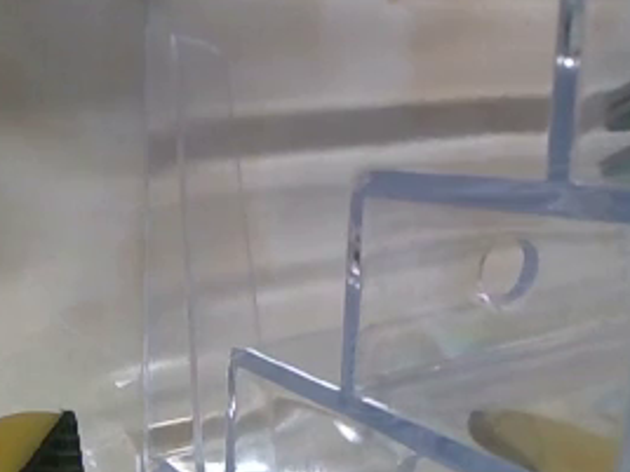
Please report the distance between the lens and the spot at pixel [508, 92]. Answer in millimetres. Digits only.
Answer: 149
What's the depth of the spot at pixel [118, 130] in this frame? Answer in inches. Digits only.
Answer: 4.5
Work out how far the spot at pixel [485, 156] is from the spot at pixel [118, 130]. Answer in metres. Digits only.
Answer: 0.063
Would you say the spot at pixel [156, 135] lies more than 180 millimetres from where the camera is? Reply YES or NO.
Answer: NO.
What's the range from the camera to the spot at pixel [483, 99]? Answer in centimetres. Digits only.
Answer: 14.6
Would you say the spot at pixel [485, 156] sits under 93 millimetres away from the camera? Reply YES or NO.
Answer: NO.
